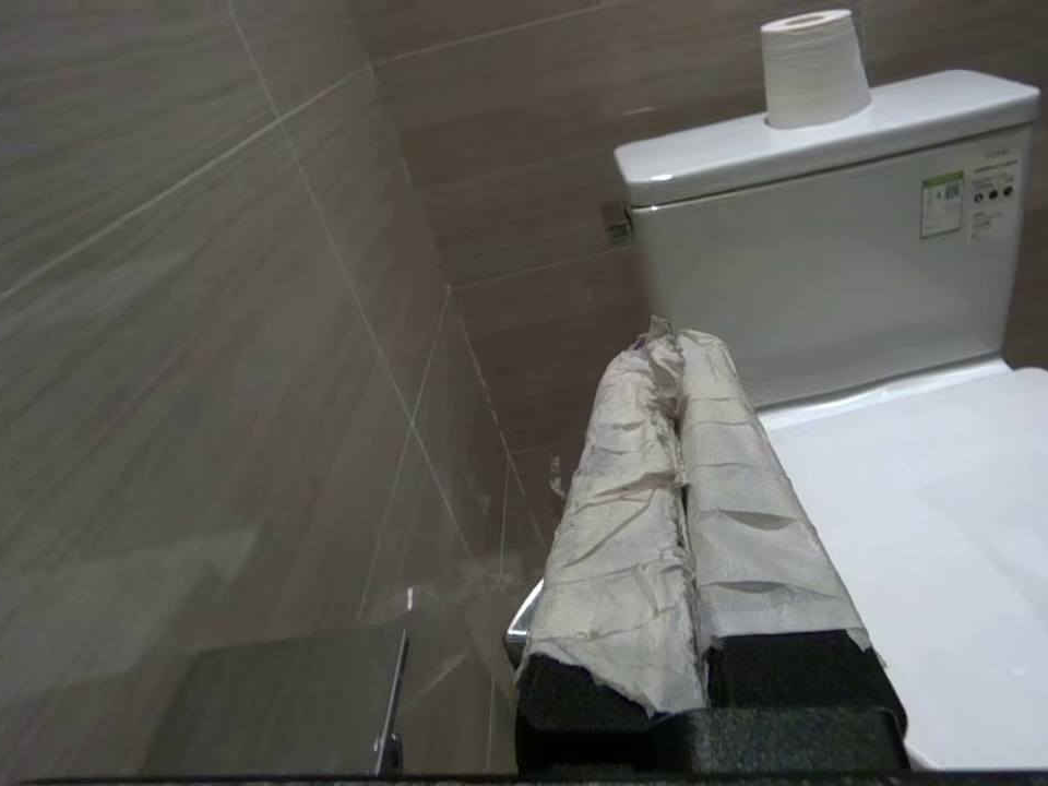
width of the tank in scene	41.3 cm
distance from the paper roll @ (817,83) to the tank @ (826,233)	15.7 cm
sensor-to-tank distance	74.4 cm
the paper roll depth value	73.9 cm
